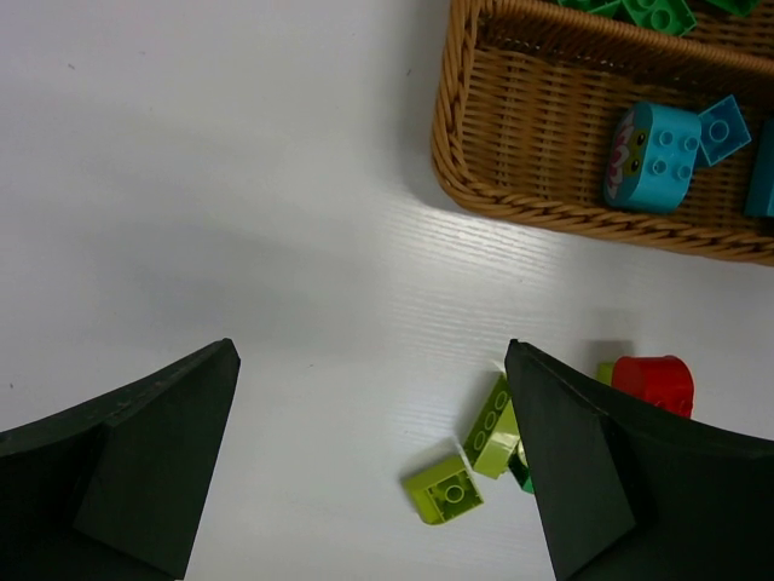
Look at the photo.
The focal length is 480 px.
Along where the gripper points, the separation between its tips and the cyan lego at (657,136) is 16 centimetres.
Relative to the gripper, the cyan lego at (657,136) is on the right.
